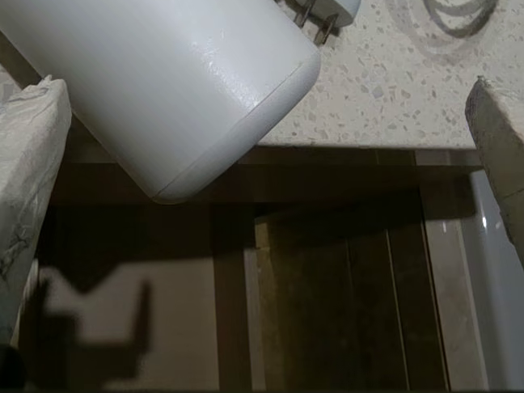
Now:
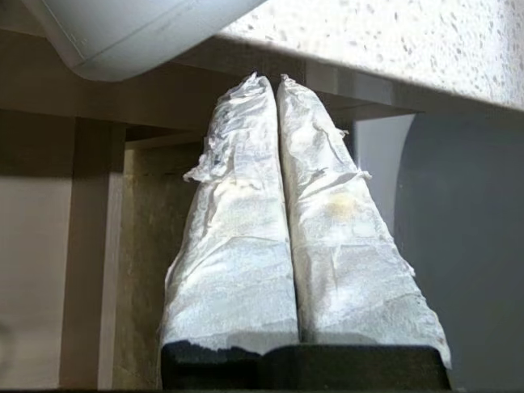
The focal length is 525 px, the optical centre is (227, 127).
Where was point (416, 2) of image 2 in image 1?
[454, 77]
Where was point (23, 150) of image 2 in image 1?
[167, 235]
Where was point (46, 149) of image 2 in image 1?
[187, 231]
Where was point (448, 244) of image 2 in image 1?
out of view
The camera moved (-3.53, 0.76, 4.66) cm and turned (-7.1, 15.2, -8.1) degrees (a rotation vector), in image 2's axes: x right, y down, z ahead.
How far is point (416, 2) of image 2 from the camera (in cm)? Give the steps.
Same point in image 1: (454, 77)
Lens distortion: small
Without the rotation = (454, 77) rotated by (7.1, -15.2, 8.1) degrees = (314, 38)
Shift in x = 314 - 416 = -102 px
Pixels from centre = 314 - 227 = 87 px
Depth = (focal length × move right - pixels from centre × move ahead) / shift = (525 × (-3.53) - 87 × 4.66) / (-102) = (-1853.25 - 405.42) / (-102) = -2258.67 / (-102) = 22.1 cm
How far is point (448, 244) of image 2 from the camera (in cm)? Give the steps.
Same point in image 1: out of view, so can't triangulate
Depth ≈ 101.1 cm
